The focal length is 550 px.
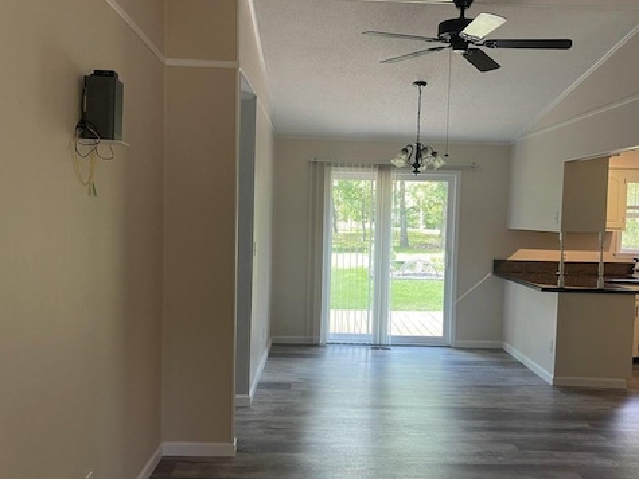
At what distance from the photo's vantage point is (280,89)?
17.6ft

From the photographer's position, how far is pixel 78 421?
2.15 meters

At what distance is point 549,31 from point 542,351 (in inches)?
119

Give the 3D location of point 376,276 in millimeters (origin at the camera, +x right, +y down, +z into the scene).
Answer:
(674, 444, 6502)

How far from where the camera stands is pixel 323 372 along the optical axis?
540 cm

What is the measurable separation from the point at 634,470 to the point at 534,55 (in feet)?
10.4

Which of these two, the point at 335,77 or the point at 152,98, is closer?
the point at 152,98

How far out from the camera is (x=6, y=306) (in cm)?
163

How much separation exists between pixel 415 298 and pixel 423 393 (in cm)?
204

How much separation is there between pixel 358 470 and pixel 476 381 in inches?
93.4

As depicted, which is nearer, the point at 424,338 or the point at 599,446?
the point at 599,446

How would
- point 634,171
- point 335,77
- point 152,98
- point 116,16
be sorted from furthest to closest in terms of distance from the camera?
point 634,171 > point 335,77 > point 152,98 > point 116,16

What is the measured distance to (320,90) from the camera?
17.4 feet

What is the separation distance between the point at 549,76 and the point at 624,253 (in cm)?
290

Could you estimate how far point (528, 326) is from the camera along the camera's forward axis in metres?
5.88

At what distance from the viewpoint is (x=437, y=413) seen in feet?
13.9

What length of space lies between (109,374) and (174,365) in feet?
2.95

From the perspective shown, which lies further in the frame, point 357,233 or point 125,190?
point 357,233

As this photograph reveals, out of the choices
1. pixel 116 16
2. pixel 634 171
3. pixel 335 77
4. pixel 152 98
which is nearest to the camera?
pixel 116 16

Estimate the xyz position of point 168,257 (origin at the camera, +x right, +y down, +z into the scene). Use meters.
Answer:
(-0.91, 0.11, 3.34)

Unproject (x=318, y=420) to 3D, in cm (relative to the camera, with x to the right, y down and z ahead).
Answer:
(-1, 135, 404)

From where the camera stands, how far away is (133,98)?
2.78 meters

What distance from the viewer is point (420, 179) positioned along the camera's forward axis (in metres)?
6.70
